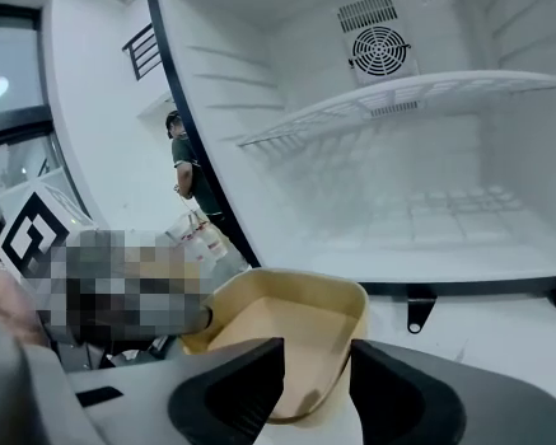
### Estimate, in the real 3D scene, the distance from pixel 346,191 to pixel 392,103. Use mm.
172

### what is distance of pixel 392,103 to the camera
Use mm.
251

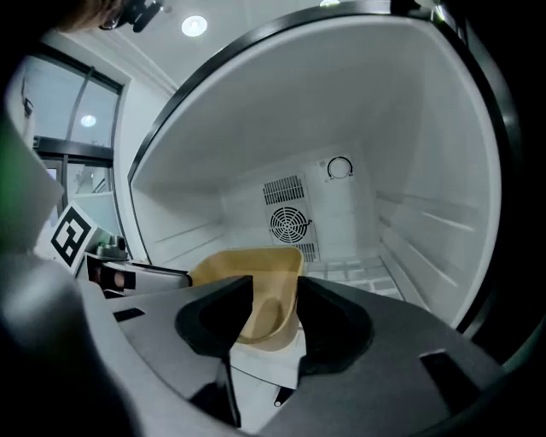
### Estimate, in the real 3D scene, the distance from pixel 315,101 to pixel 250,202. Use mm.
246

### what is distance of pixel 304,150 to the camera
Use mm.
221

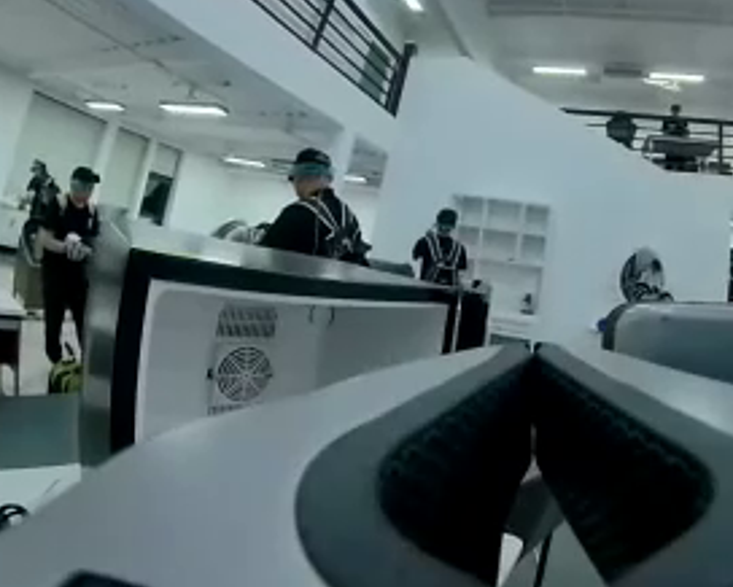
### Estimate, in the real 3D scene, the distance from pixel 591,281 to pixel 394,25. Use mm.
4087

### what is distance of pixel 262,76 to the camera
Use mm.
3143

